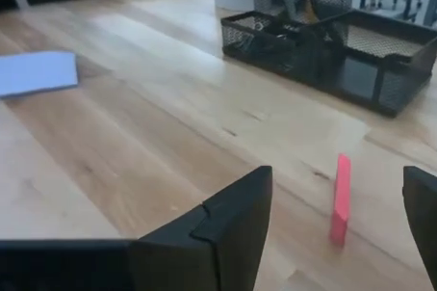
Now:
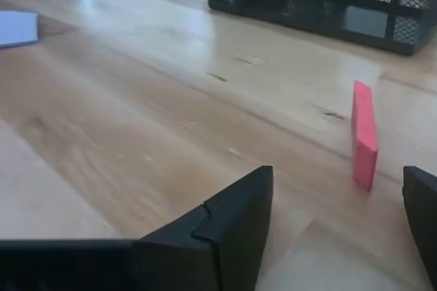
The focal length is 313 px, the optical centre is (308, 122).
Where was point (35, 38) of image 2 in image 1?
[75, 81]
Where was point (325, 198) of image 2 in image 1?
[308, 251]
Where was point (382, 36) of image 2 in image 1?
[370, 99]
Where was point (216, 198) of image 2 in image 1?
on the gripper
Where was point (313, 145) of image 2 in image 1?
[302, 203]
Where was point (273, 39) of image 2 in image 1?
[277, 93]
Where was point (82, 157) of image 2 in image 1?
[123, 204]
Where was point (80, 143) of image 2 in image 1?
[121, 190]
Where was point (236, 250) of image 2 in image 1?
on the gripper
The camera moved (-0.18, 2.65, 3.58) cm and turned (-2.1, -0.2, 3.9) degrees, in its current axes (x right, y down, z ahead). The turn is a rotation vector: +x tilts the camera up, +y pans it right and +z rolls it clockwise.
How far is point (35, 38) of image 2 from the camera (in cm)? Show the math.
In image 1: (75, 81)
Lens distortion: small
With the camera's turn undone = (75, 81) rotated by (2.1, 0.2, -3.9) degrees = (73, 85)
Disparity in y = 85 - 38 = 47 px
Pixels from centre = 85 - 122 = -37 px
Depth = (focal length * move down - pixels from centre * move ahead) / disparity = (313 * 2.65 - (-37) * 3.58) / 47 = (829.45 - (-132.46)) / 47 = 961.91 / 47 = 20.5 cm
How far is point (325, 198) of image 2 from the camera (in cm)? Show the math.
In image 1: (308, 251)
Lens distortion: small
With the camera's turn undone = (308, 251) rotated by (2.1, 0.2, -3.9) degrees = (317, 237)
Disparity in y = 237 - 198 = 39 px
Pixels from centre = 237 - 122 = 115 px
Depth = (focal length * move down - pixels from centre * move ahead) / disparity = (313 * 2.65 - 115 * 3.58) / 39 = (829.45 - 411.7) / 39 = 417.75 / 39 = 10.7 cm
